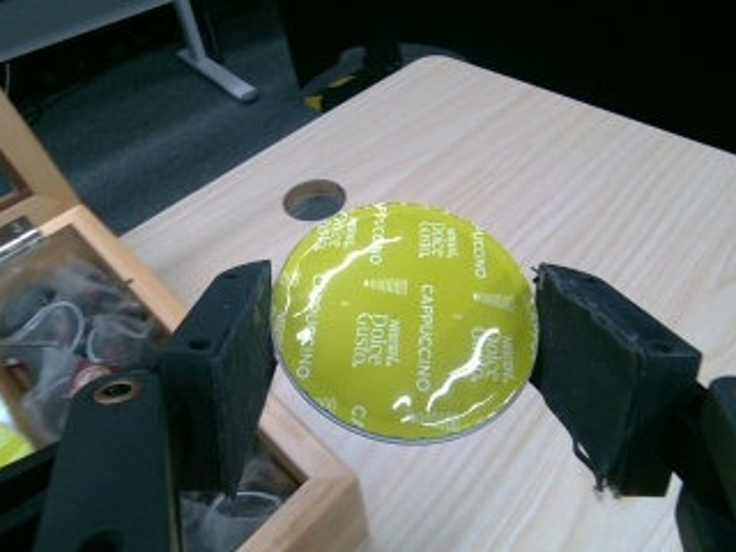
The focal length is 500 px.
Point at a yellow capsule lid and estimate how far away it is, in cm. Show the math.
Pixel: (403, 318)
Edges: (272, 323), (537, 323)
Span in the image = 537 - 272 = 265 px
Actual span ≈ 4.6 cm
Depth = focal length × actual span / span in the image = 500 × 4.6 / 265 = 8.7 cm
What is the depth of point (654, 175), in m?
0.384
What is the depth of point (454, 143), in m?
0.429
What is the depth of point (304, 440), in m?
0.187
